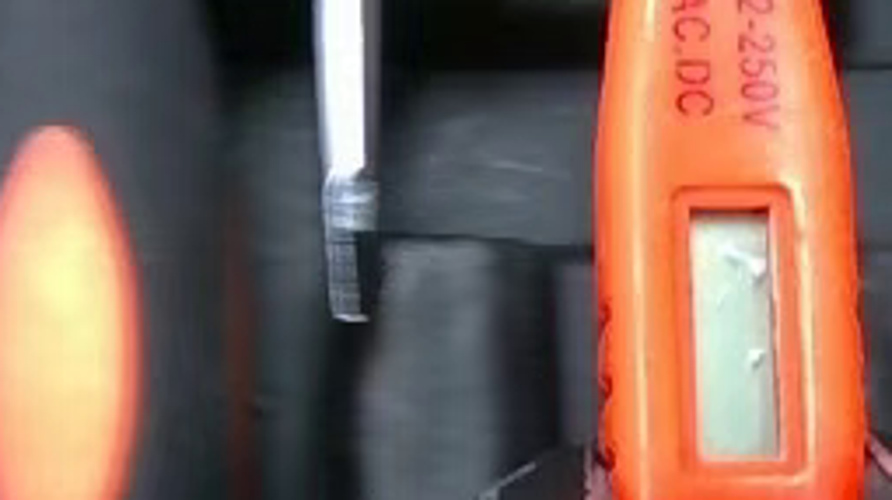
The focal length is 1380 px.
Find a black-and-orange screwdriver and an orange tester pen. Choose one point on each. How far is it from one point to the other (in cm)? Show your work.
Black-and-orange screwdriver: pixel (64, 295), depth ≈ 10.2 cm
Orange tester pen: pixel (732, 400), depth ≈ 9.1 cm
Offset across the image ≈ 5.0 cm
Depth offset = 10.2 - 9.1 = 1.1 cm
Distance = √(offset across the image² + depth offset²) = √(5.0² + 1.1²) = 5.1 cm
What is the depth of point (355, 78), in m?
0.12
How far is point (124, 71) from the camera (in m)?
0.11
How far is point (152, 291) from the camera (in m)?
0.10
